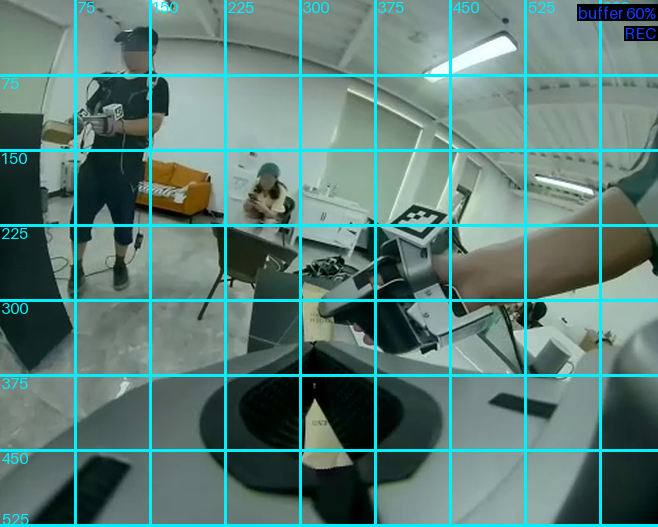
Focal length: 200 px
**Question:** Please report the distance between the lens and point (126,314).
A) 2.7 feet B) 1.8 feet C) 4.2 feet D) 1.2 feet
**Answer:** A

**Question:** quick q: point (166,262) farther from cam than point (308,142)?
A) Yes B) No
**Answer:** B

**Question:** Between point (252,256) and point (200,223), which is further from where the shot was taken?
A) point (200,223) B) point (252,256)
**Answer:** A

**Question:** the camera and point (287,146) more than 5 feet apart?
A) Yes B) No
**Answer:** A

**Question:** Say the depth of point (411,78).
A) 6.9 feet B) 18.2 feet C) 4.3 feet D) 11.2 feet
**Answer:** A

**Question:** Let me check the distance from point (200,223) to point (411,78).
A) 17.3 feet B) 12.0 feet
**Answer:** B

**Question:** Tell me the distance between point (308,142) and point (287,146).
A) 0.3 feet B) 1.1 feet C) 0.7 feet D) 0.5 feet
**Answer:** B

